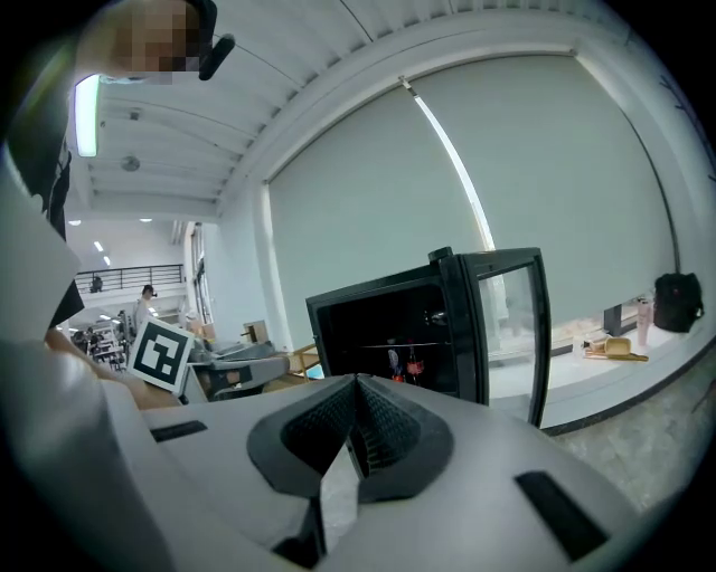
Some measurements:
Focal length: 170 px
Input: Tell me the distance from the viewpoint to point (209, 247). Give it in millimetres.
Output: 2484 millimetres.
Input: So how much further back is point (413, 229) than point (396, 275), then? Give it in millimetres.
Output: 686 millimetres.
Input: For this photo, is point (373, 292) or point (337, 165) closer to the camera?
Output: Point (373, 292).
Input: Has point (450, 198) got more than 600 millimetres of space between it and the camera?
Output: Yes.
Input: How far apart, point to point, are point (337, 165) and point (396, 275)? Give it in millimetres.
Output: 1363 millimetres.
